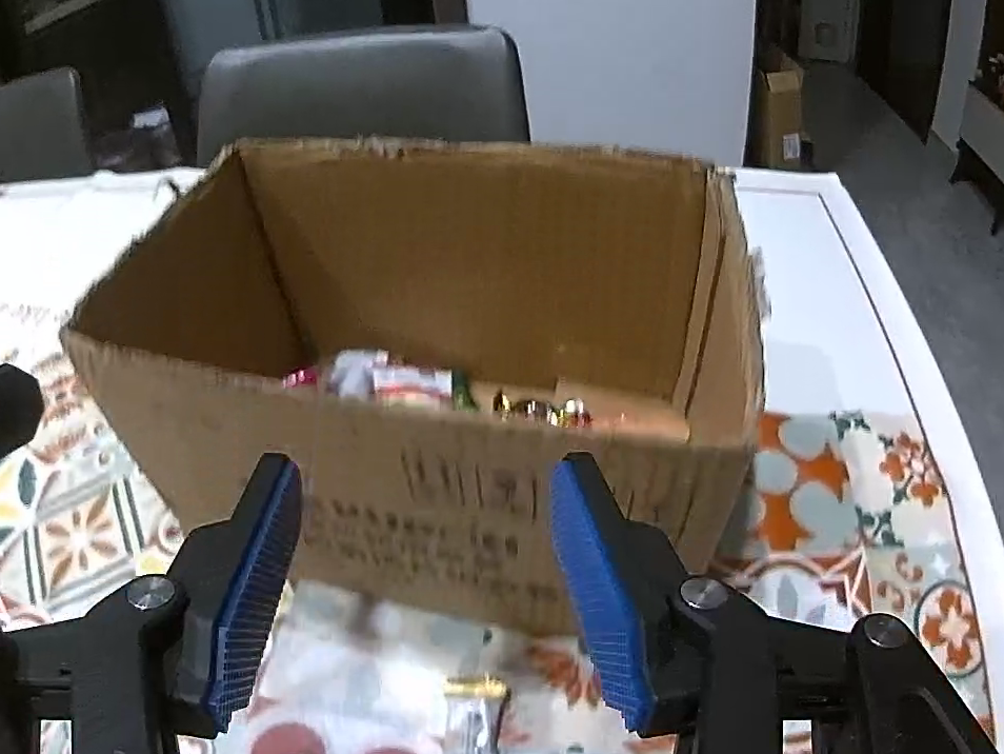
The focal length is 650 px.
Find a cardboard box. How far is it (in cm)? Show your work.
Position in the image: (529, 264)
Endpoints: (397, 599), (427, 145)
Apparent size = sqrt((427 - 397)^2 + (599 - 145)^2) = 455 px
Physical size ≈ 19.5 cm
Distance = focal length * physical size / apparent size = 650 * 19.5 / 455 = 27.9 cm
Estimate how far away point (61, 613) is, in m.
0.27
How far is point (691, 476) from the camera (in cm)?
14.8
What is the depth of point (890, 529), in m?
0.25
